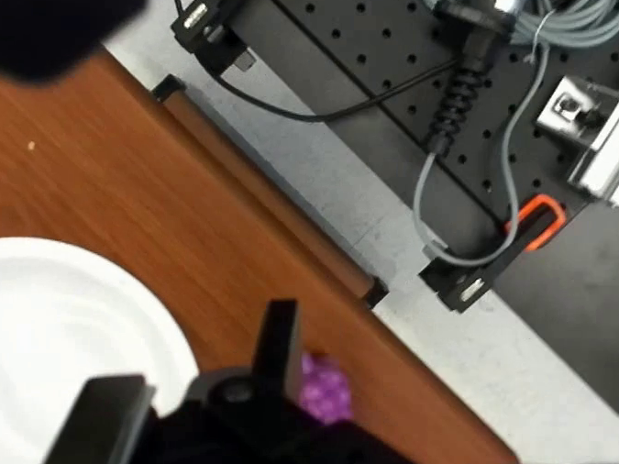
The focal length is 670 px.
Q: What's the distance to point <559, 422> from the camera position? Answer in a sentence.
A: From where the picture was taken, point <559, 422> is about 120.5 centimeters away.
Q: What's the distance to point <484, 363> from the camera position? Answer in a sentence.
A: From where the picture was taken, point <484, 363> is about 121.1 centimeters away.
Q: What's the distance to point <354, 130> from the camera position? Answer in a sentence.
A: From where the picture was taken, point <354, 130> is about 49.4 centimeters away.
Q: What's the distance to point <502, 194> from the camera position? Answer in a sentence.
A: From where the picture was taken, point <502, 194> is about 47.8 centimeters away.
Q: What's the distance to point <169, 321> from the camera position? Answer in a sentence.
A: From where the picture was taken, point <169, 321> is about 40.4 centimeters away.
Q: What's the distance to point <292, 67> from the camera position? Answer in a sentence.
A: From where the picture was taken, point <292, 67> is about 49.2 centimeters away.
